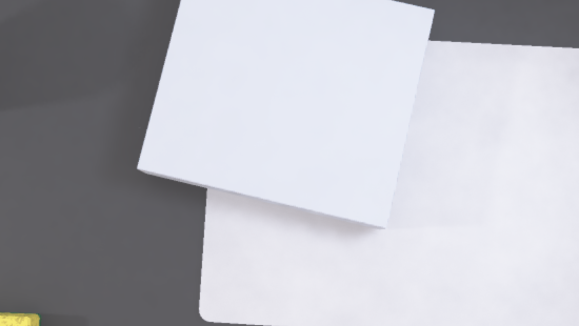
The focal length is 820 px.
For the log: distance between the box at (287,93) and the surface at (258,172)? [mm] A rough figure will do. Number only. 72
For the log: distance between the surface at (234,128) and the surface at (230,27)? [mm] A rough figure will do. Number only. 87
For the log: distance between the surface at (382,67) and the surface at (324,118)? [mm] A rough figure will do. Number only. 66
